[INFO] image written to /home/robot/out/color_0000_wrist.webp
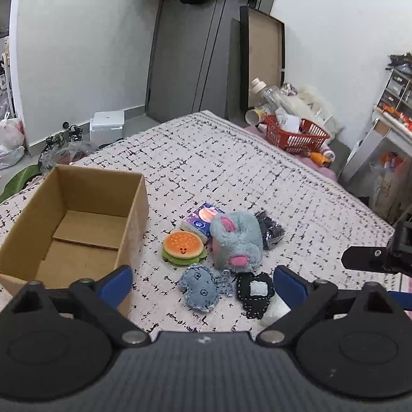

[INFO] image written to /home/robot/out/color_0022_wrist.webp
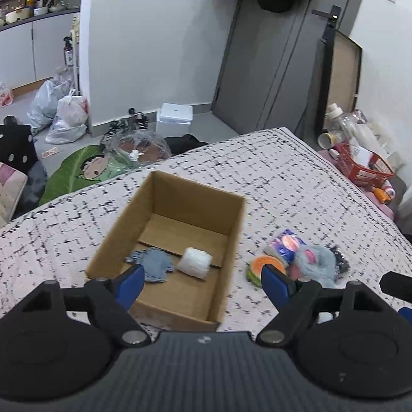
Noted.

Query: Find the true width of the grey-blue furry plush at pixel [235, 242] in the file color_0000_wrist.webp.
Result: 0.070 metres
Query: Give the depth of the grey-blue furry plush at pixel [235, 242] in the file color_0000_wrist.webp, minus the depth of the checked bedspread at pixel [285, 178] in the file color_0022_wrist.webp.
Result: -0.233 metres
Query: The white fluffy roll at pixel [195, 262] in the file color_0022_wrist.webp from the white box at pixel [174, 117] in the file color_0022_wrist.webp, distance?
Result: 1.127 metres
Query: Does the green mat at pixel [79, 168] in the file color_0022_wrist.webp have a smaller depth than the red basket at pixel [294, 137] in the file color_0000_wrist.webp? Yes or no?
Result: no
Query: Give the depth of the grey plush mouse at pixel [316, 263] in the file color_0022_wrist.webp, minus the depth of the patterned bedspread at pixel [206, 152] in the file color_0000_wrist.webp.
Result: -0.216 metres
